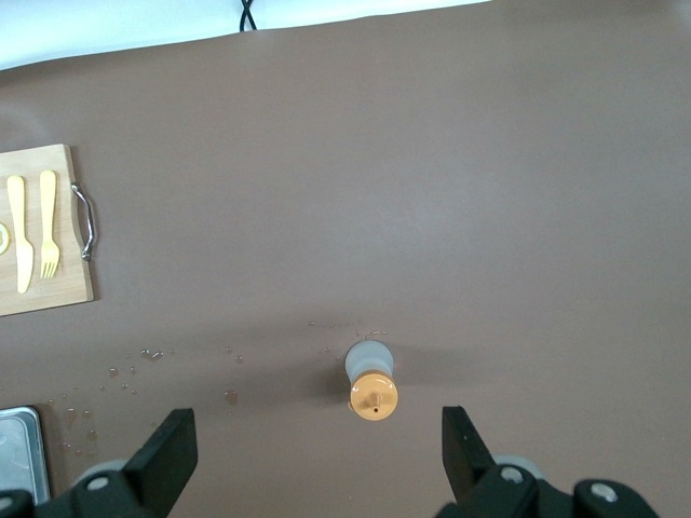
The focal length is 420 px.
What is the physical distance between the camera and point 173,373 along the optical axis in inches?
24.87

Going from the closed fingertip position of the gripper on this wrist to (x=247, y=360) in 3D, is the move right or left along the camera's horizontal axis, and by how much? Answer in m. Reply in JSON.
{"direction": "left", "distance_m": 0.141}

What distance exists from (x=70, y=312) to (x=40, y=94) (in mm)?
339

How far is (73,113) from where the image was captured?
25.04 inches

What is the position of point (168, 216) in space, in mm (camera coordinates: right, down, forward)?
(-272, -67, 633)

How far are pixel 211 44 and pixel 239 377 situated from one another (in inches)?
20.00

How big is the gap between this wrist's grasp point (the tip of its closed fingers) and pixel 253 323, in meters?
0.486

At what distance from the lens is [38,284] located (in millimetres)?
618

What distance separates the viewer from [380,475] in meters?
0.626

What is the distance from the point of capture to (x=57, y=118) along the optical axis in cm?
63.6

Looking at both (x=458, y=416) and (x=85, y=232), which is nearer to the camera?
(x=458, y=416)

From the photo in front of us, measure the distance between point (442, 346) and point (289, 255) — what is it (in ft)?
0.874

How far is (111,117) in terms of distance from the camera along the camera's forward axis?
0.635 meters

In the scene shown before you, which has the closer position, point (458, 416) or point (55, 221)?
point (458, 416)

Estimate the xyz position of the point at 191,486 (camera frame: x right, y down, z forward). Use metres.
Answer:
(-0.239, 0.344, 0.631)

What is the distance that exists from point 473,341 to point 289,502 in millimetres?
369

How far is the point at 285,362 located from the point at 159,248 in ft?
0.846

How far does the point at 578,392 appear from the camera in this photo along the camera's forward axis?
2.036 ft

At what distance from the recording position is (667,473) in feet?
2.024

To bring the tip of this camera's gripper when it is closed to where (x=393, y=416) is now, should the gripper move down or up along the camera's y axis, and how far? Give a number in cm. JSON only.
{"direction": "down", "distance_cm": 17.4}

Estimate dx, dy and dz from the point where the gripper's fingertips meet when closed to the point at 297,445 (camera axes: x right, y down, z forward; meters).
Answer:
(-0.066, 0.219, 0.464)

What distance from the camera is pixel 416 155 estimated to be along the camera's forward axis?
0.626m

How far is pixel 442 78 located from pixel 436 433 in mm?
534

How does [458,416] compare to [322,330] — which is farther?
[322,330]

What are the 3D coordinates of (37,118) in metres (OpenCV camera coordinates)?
(-0.479, -0.220, 0.637)
